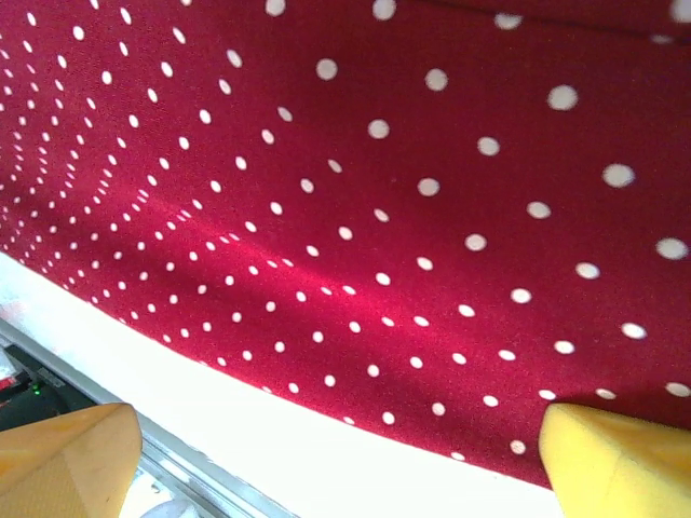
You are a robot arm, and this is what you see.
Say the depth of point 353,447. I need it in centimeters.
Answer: Around 14.6 cm.
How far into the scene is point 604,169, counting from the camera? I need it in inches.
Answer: Around 2.7 in.
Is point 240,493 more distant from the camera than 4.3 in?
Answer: Yep.
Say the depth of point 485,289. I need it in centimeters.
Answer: Around 9.1 cm.
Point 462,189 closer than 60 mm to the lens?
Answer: Nope.
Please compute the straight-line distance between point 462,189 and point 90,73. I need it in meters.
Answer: Around 0.114 m.
